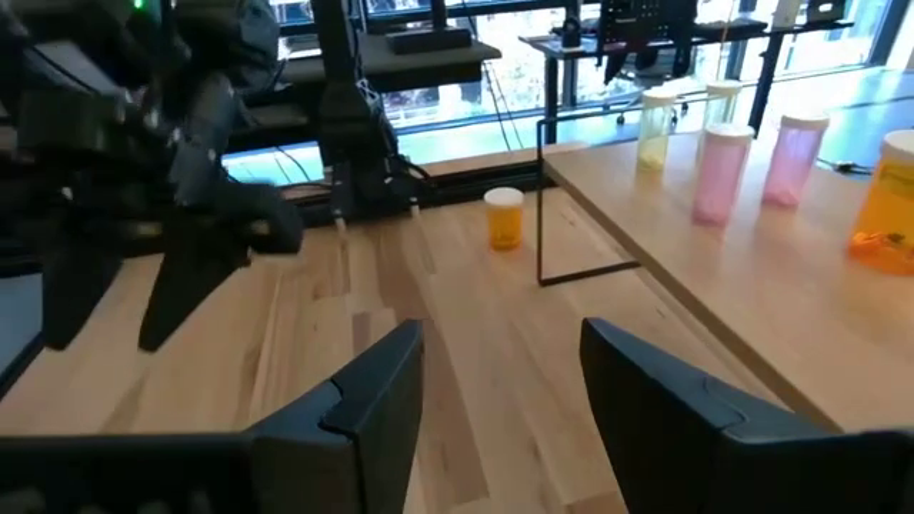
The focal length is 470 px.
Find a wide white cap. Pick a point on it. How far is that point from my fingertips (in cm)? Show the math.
Where the fingertips would meet: pixel (511, 337), depth ≈ 10.9 cm
Wide white cap: pixel (503, 197), depth ≈ 54.4 cm
Ahead = object depth - fingertip depth = 54.4 - 10.9 = 43.5 cm
Right of the fingertips ≈ 3.3 cm
Down from the fingertips ≈ -8.9 cm
Total distance = sqrt(ahead^2 + right^2 + down^2) = sqrt(43.5^2 + 3.3^2 + (-8.9)^2) = 44.5 cm
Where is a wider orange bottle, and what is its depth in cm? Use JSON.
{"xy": [880, 247], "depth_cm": 24.9}
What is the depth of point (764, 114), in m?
3.084
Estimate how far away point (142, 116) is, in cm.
23.9
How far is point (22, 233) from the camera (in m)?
0.263
